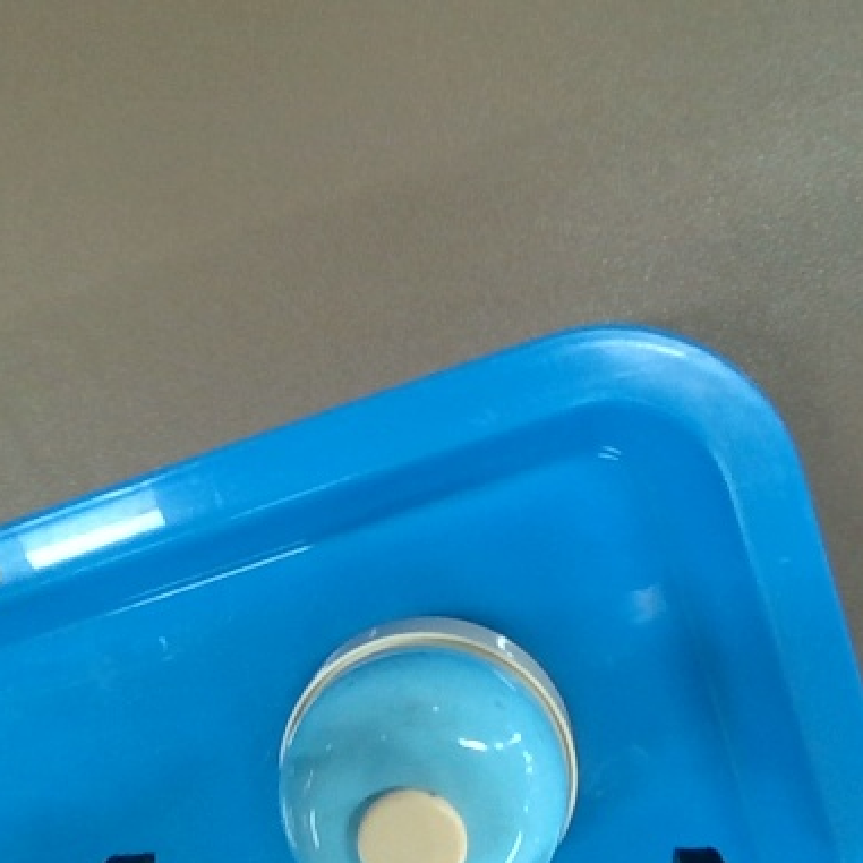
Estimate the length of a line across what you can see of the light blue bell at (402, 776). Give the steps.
Actual size ≈ 6.0 cm
Edges: (279, 776), (576, 776)
Size in the image = 576 - 279 = 297 px
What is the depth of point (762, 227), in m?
0.18
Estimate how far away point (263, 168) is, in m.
0.19
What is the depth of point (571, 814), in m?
0.20
